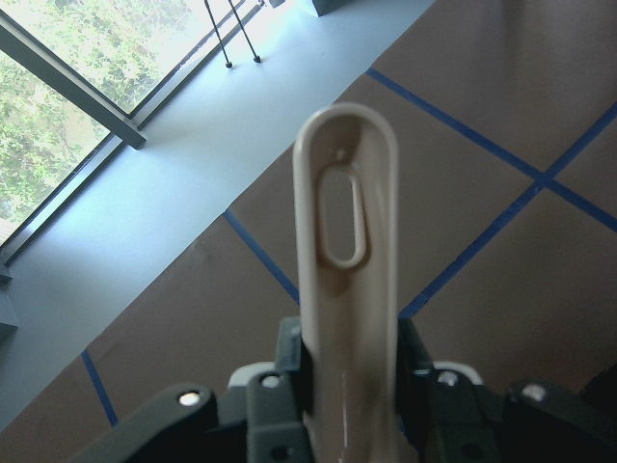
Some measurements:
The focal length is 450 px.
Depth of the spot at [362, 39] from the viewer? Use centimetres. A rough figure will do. 166 centimetres
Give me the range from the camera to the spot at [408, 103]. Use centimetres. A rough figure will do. 49 centimetres
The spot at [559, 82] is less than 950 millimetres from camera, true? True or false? True
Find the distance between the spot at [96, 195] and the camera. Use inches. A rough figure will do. 76 inches
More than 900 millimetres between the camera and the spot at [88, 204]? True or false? True
